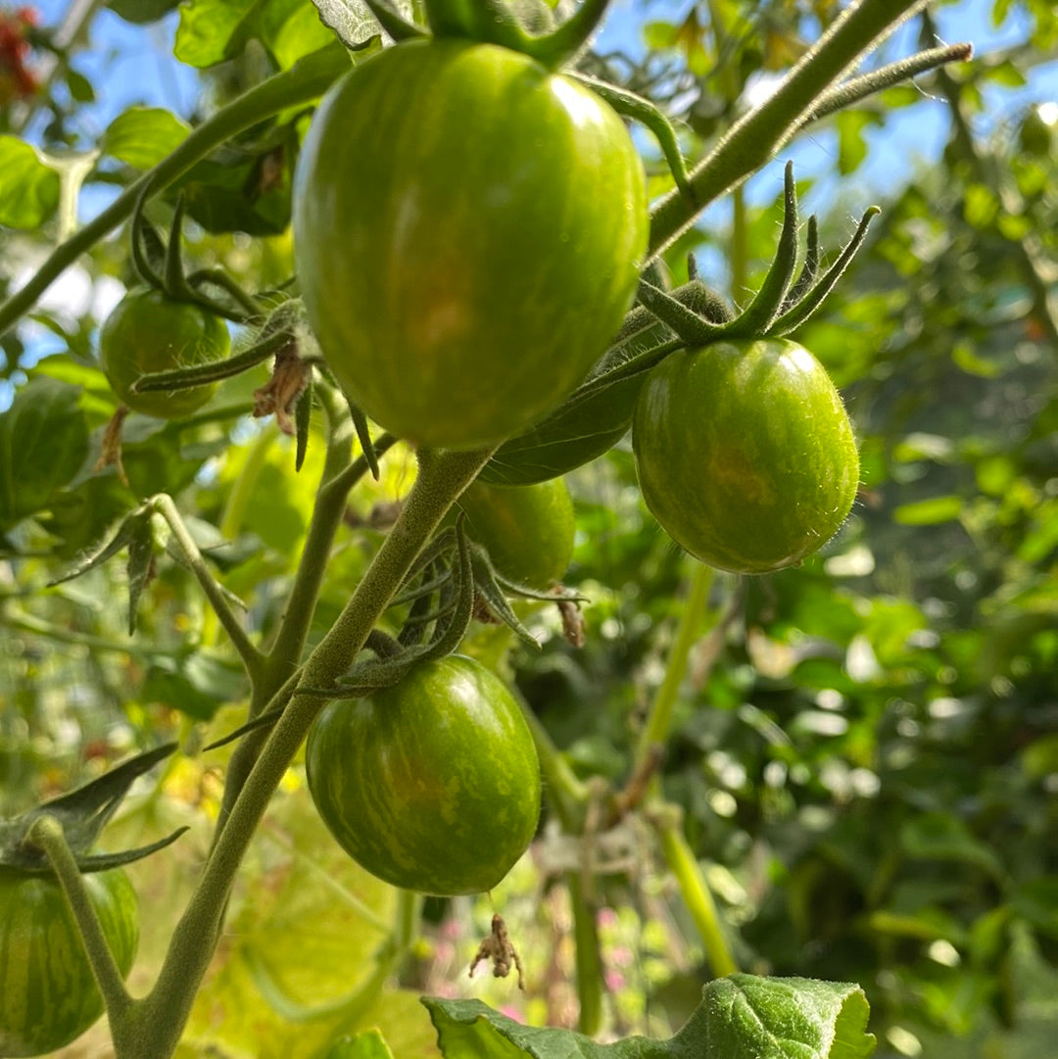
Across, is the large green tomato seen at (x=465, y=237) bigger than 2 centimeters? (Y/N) Y
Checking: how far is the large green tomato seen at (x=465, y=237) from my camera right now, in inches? 7.1 inches
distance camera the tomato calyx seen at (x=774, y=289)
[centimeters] 23.2 centimeters
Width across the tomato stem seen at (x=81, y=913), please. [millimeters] 3 millimeters
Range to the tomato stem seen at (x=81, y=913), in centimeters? 25.1 centimeters
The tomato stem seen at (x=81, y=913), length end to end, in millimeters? 32 millimeters
